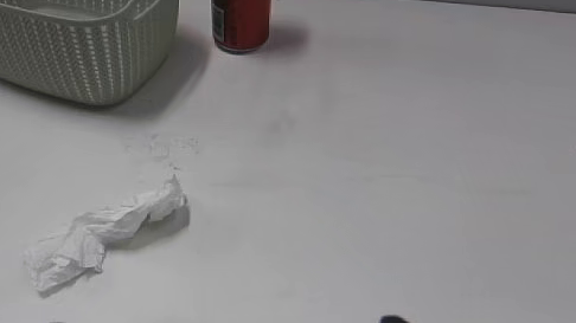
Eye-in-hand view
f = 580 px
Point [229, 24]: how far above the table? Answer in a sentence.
Measured up from the table, point [229, 24] is at 29 millimetres.
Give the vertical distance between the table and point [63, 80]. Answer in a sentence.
Relative to the table, the height of point [63, 80] is 31 millimetres.
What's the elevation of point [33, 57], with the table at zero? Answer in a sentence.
Relative to the table, the height of point [33, 57] is 47 millimetres.
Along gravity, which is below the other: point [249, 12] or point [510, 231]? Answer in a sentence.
The one that's lower is point [510, 231].
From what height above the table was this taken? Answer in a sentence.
The camera is 316 millimetres above the table.
